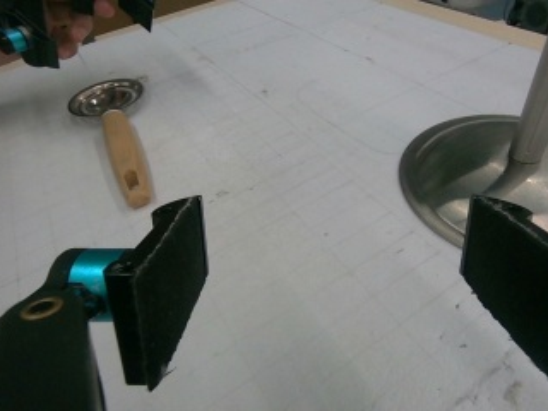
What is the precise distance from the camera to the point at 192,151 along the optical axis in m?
0.310

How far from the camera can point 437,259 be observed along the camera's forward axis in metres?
0.199

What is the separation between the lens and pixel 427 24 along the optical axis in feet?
1.405

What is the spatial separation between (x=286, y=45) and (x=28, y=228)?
325 mm

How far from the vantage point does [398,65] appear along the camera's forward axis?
0.366 meters

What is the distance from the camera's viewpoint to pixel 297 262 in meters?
0.213

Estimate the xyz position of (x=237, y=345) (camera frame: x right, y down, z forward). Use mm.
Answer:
(-18, 68, 184)

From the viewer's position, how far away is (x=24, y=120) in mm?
395

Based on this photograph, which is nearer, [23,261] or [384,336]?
[384,336]

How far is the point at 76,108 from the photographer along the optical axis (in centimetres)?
38.3

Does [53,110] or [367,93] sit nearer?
[367,93]

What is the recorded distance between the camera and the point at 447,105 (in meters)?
0.303

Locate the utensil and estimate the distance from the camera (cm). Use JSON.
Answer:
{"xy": [125, 154], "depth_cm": 28.9}

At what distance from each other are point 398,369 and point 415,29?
0.396 metres

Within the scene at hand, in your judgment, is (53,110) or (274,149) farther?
(53,110)

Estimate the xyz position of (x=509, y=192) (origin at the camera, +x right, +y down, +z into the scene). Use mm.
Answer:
(143, -8, 217)

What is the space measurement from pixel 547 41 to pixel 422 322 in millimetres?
155

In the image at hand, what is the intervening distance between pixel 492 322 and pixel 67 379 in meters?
0.180
